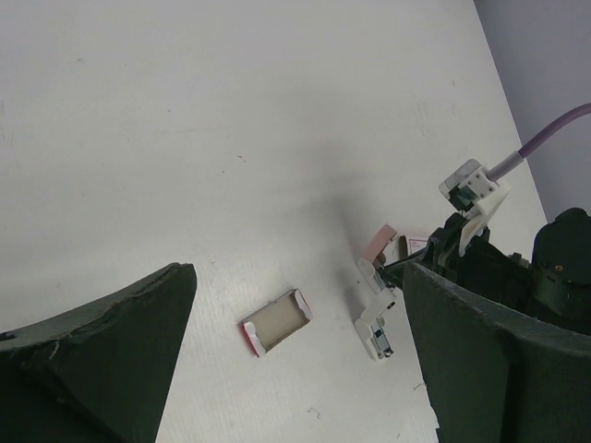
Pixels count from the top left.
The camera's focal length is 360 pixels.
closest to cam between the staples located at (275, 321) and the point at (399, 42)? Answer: the staples located at (275, 321)
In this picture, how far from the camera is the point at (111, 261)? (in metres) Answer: 0.320 m
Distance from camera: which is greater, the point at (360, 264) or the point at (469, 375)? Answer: the point at (360, 264)
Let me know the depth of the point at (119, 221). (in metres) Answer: 0.330 m
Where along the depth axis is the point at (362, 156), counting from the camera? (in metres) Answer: 0.496 m
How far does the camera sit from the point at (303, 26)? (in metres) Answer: 0.487 m
